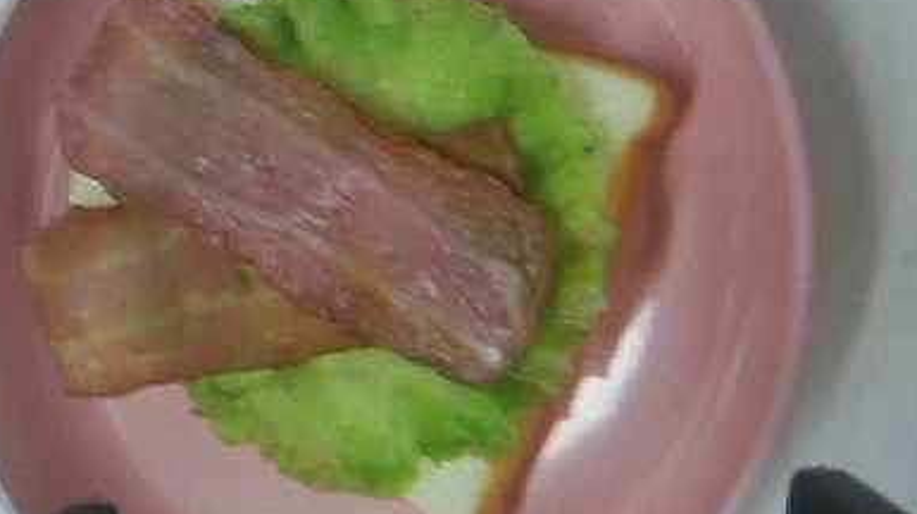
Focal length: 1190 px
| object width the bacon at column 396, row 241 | 0.042 meters |
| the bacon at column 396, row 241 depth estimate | 0.247 meters |
